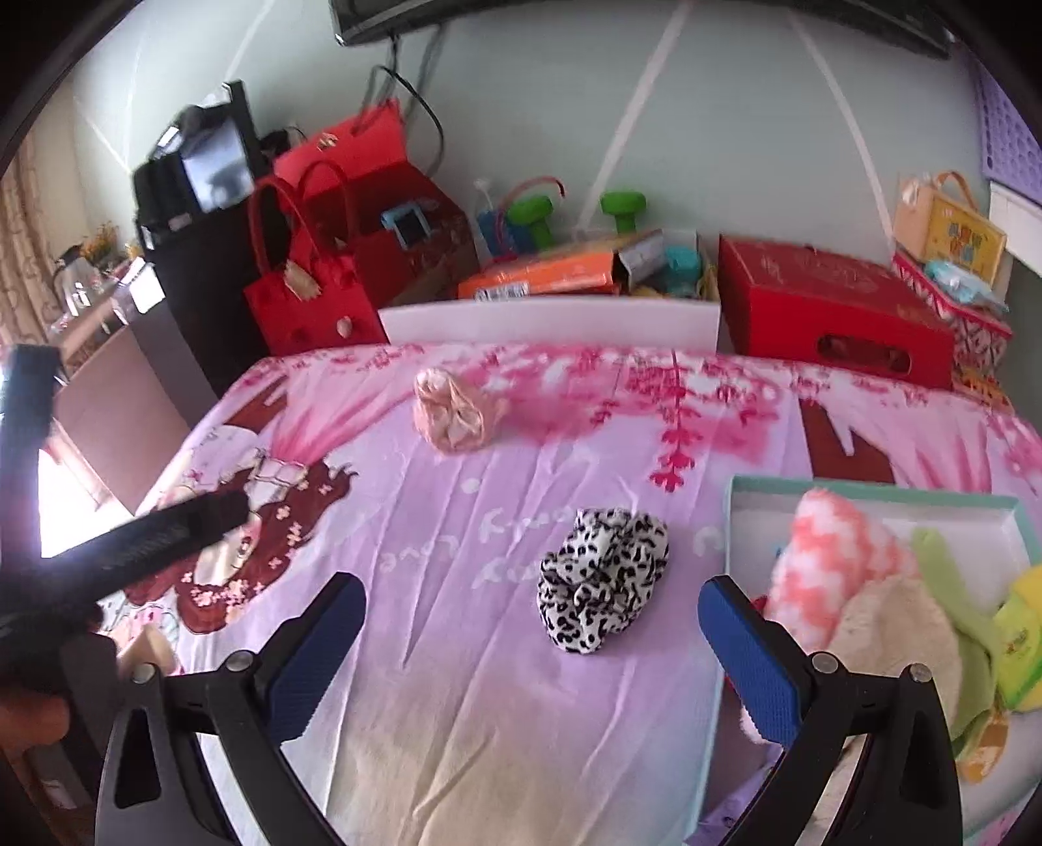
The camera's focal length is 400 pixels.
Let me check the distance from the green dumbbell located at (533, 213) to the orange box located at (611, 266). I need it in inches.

10.4

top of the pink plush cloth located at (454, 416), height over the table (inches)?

2.0

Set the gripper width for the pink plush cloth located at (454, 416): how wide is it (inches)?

2.5

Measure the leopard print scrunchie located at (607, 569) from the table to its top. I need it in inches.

1.6

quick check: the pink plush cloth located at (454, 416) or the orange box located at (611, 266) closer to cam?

pink plush cloth

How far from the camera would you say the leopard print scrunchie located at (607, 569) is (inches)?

7.6

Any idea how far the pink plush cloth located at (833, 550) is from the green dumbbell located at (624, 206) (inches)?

22.6

